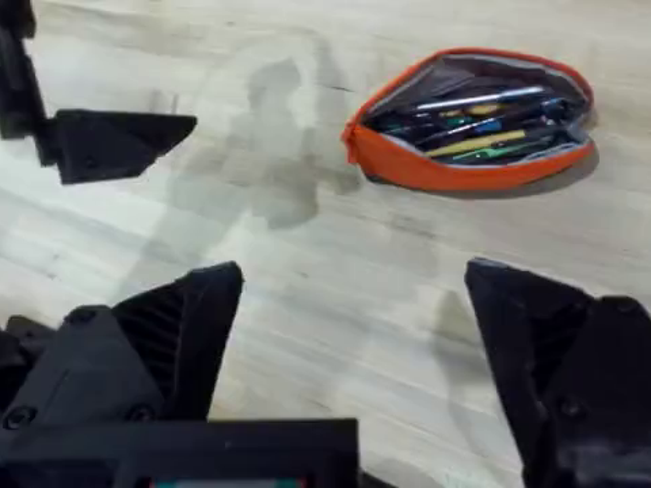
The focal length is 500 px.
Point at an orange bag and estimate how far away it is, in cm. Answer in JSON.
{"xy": [391, 161], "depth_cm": 45.4}
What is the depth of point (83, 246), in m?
0.641
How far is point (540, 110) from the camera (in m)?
0.441
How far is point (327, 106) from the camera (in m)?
0.557
